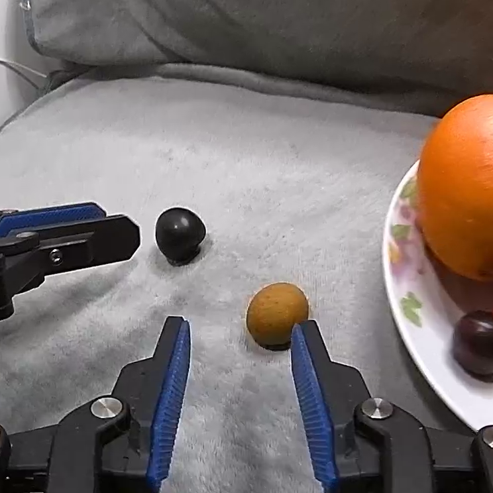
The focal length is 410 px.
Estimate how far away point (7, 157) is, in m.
0.364
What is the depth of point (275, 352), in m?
0.171
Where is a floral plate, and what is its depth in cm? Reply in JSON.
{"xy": [399, 233], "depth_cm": 16.3}
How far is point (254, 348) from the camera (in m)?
0.175
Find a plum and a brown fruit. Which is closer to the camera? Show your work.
Plum: pixel (179, 233), depth ≈ 20.8 cm
Brown fruit: pixel (275, 314), depth ≈ 16.4 cm
Compare the depths: 16.4 < 20.8
Answer: brown fruit
